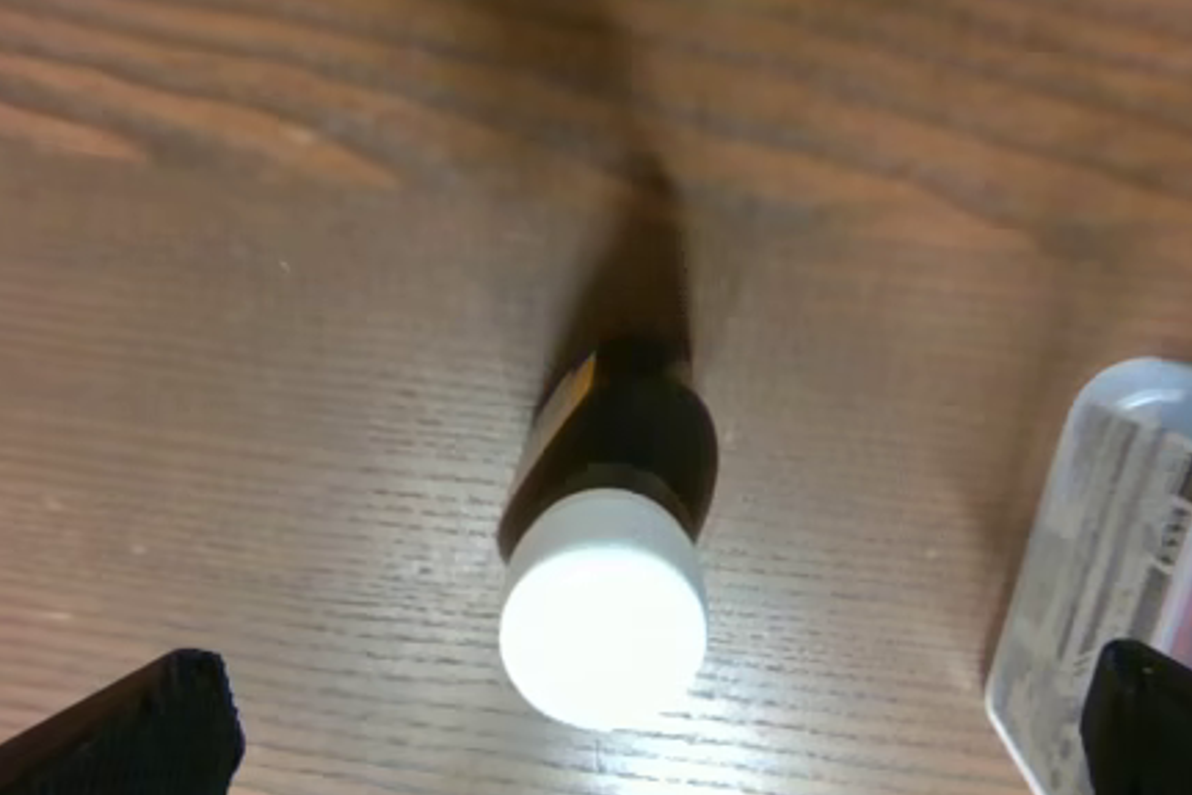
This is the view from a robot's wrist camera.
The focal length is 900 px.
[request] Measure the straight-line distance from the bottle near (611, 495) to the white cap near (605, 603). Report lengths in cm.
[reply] About 1.8 cm.
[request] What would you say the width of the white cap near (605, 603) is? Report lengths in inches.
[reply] roughly 1.1 in
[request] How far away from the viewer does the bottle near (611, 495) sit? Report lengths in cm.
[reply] Maybe 13.4 cm.
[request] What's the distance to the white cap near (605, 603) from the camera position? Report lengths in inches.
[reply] 4.8 in, roughly.
